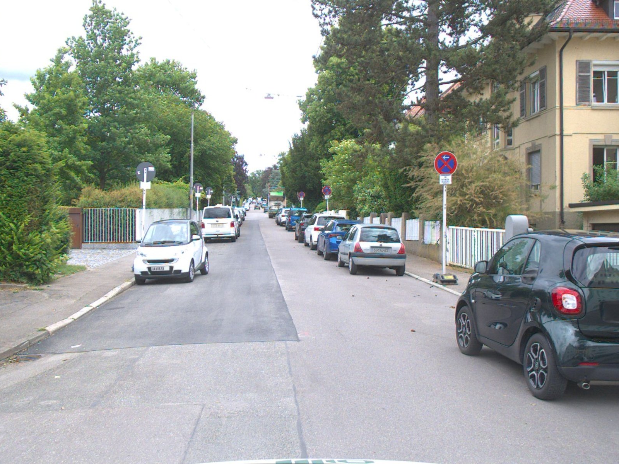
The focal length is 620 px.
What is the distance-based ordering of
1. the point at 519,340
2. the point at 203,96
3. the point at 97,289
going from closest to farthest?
1. the point at 519,340
2. the point at 97,289
3. the point at 203,96

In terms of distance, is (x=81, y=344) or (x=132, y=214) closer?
(x=81, y=344)

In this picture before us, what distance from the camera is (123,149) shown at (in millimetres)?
39388

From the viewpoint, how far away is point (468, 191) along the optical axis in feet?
69.3

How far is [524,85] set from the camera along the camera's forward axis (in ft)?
84.7

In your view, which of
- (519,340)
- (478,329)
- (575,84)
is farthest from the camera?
(575,84)

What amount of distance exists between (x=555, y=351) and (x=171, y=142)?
4876cm

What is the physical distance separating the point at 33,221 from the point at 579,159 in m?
21.3

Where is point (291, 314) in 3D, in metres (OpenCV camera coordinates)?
(-0.31, 1.30, 10.35)

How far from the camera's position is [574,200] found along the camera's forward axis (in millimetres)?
26051

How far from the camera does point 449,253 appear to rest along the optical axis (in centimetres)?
2137

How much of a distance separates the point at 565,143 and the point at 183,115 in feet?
109

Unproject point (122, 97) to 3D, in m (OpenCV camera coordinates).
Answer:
(-12.10, -8.30, 39.93)

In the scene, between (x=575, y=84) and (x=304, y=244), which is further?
(x=304, y=244)

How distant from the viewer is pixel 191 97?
59.5m

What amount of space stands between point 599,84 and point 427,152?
1226cm

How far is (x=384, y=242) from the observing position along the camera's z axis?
17861mm

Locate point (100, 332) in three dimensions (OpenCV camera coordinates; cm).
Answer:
(-313, 143, 925)

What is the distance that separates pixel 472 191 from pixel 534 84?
22.8ft

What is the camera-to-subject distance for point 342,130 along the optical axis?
56420mm

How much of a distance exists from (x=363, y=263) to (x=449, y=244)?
4.58 metres

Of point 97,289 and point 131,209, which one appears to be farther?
point 131,209

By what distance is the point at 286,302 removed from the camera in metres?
11.8
